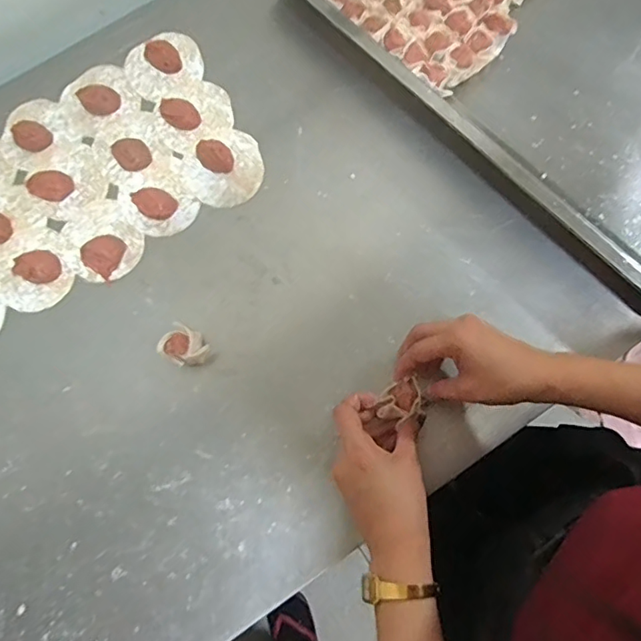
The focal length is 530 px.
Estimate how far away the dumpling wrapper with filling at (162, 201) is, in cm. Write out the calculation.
Opposite edges: (117, 201), (199, 201)
Actual size: about 8.3 cm
Apparent size = 199 - 117 = 82 px
Distance = focal length * actual size / apparent size = 530 * 8.3 / 82 = 53.6 cm
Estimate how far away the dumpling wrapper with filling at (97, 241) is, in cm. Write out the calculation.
Opposite edges: (60, 236), (144, 236)
Actual size: about 8.4 cm
Apparent size = 144 - 60 = 84 px
Distance = focal length * actual size / apparent size = 530 * 8.4 / 84 = 53.0 cm
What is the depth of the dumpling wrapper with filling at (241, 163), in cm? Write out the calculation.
Opposite edges: (179, 168), (264, 168)
Actual size: about 8.6 cm
Apparent size = 264 - 179 = 85 px
Distance = focal length * actual size / apparent size = 530 * 8.6 / 85 = 53.6 cm
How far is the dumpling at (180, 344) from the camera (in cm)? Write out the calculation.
Opposite edges: (165, 334), (207, 359)
Actual size: about 4.6 cm
Apparent size = sqrt((207 - 165)^2 + (359 - 334)^2) = 49 px
Distance = focal length * actual size / apparent size = 530 * 4.6 / 49 = 49.8 cm
